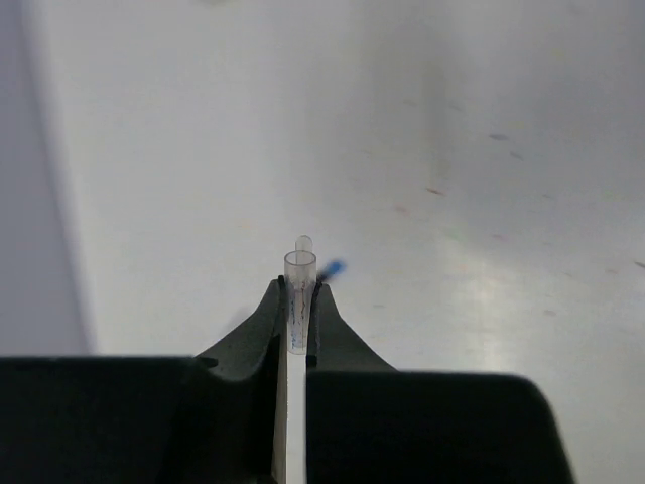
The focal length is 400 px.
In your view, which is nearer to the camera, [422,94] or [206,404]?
[206,404]

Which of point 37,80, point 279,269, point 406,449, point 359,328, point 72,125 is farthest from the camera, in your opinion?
point 72,125

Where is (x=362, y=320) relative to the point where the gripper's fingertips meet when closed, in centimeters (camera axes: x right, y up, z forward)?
(4.0, -4.5, 17.9)

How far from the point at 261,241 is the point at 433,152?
0.582 ft

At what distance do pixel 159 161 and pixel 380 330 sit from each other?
30.2cm

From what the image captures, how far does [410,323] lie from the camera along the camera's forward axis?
1.003 ft

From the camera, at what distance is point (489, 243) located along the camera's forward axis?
0.876 feet

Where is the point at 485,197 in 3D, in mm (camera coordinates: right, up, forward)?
(110, 32, 264)

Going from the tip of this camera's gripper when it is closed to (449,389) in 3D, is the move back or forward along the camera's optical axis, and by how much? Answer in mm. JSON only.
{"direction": "back", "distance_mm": 116}

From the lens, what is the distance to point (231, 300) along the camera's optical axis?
1.336 ft

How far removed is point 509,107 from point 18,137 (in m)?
0.533

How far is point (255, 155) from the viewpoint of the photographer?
36.4 cm

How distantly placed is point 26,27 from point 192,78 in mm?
267

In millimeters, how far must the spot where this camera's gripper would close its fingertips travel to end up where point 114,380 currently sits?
117

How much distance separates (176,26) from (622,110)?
0.388 meters

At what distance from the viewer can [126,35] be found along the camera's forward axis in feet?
1.436

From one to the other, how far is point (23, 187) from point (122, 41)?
0.212 m

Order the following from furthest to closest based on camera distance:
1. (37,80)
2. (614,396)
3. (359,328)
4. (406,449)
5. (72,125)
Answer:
(72,125) → (37,80) → (359,328) → (614,396) → (406,449)

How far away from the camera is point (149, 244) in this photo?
1.537 ft

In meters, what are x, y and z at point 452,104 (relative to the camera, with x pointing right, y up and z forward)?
(0.089, 0.095, 0.267)

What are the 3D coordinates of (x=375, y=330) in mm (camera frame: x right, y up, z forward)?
(44, -70, 323)

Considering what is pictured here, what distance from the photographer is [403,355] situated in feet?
1.026

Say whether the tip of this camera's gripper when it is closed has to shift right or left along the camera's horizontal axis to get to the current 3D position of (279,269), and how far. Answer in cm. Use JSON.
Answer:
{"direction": "left", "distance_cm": 3.3}

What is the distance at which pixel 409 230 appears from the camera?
0.296m

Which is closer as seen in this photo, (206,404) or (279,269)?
(206,404)

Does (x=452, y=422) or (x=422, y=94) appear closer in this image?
(x=452, y=422)

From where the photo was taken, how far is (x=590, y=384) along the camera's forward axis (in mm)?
247
